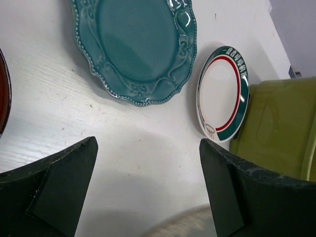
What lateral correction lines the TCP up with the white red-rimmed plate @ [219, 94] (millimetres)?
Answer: 145mm to the right
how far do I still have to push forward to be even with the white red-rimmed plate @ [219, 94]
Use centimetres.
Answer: 22.7cm
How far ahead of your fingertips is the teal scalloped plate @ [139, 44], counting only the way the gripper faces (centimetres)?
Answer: 17.1cm
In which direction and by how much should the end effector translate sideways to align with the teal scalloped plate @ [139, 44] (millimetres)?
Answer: 17mm to the left
